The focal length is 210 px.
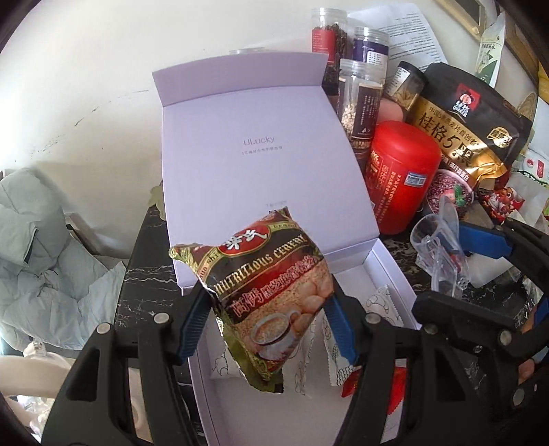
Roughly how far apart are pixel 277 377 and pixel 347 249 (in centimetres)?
15.9

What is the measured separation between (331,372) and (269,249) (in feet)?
0.495

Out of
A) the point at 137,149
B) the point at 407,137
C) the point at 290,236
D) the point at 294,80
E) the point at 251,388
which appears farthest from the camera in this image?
the point at 137,149

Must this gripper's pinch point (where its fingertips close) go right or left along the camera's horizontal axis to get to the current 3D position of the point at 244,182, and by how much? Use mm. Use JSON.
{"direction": "left", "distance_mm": 24}

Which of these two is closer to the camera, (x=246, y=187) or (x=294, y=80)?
(x=246, y=187)

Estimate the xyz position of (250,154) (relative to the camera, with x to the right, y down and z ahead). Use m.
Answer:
(-0.019, -0.071, 0.221)

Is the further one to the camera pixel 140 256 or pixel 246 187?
pixel 140 256

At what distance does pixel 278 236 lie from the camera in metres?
0.103

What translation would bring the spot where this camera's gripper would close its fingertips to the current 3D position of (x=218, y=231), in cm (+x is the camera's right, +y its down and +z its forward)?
(-4.8, -2.3, 7.0)

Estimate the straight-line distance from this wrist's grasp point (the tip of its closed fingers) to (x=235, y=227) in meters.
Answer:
0.084

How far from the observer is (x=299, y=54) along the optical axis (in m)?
0.205

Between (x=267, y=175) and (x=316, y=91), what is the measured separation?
6.23 inches

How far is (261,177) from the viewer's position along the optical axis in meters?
0.217

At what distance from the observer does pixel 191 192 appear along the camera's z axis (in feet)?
0.675

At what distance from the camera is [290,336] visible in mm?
86

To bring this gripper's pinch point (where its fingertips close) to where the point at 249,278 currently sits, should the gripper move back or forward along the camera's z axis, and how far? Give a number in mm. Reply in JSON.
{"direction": "back", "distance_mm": 40}

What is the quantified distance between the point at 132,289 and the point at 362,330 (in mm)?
295

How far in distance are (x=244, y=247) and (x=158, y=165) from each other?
43.9 centimetres

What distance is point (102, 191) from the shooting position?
46.2 centimetres

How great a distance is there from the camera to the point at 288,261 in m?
0.094

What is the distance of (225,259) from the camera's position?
0.095 m

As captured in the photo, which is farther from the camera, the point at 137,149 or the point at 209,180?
the point at 137,149

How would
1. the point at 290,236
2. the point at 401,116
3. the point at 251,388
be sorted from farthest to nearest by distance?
the point at 401,116, the point at 251,388, the point at 290,236

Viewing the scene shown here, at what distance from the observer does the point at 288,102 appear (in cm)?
24.3

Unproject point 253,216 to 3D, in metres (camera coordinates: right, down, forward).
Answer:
(-0.014, -0.004, 0.208)

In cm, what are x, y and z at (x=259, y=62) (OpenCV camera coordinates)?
(-1.0, -19.5, 20.8)

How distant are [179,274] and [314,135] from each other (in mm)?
215
